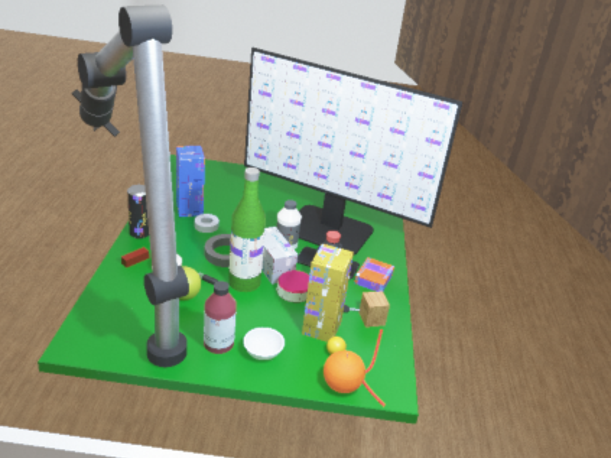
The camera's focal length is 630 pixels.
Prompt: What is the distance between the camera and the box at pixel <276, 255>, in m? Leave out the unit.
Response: 1.49

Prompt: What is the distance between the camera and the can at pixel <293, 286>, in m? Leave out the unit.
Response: 1.46

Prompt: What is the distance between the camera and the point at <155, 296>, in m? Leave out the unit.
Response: 1.16

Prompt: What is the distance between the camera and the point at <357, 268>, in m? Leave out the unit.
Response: 1.59

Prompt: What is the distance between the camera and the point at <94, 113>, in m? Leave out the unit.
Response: 1.22

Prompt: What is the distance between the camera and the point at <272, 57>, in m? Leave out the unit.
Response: 1.56

